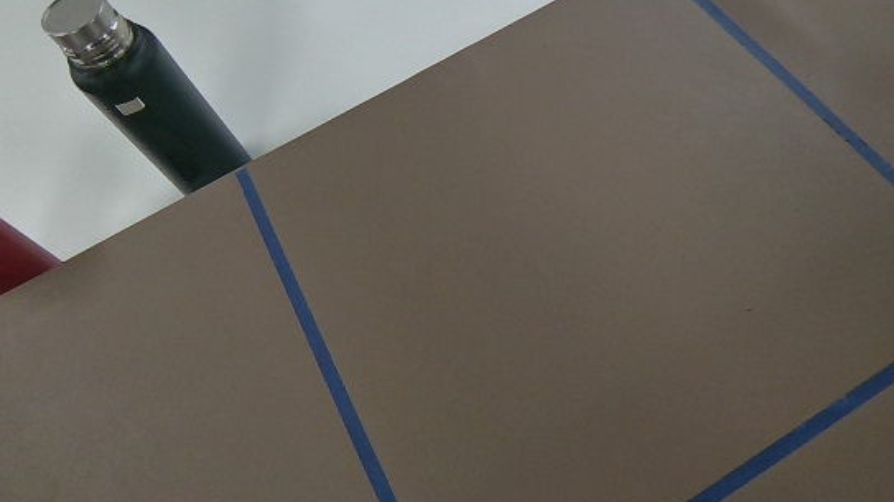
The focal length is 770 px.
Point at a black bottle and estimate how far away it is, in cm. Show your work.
Position in the image: (122, 66)
Edges: (109, 120), (171, 61)
Apparent span = sqrt((171 - 109)**2 + (120 - 61)**2) = 86 px
True span ~ 6.6 cm
Distance = focal length * true span / apparent span = 770 * 6.6 / 86 = 59.1 cm
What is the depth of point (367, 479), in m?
0.481
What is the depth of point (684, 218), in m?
0.544
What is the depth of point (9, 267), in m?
0.615
